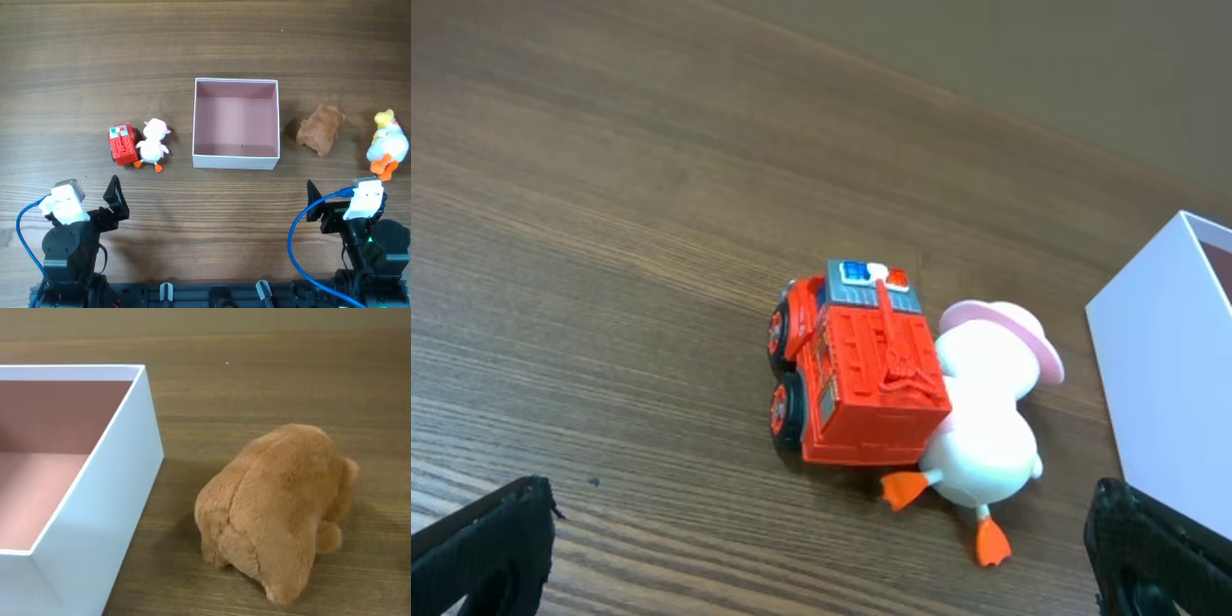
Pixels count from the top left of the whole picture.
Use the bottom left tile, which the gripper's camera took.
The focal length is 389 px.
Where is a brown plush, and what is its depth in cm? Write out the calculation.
Location: (277, 520)
Opposite edges: (231, 565), (333, 442)
Apparent size = √((333 − 231)² + (565 − 442)²) = 160 px
Real size ≈ 9.9 cm
Depth = focal length × real size ÷ apparent size = 389 × 9.9 ÷ 160 = 24.1 cm
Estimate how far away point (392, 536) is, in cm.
29.0
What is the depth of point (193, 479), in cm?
34.9
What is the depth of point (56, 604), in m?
0.215
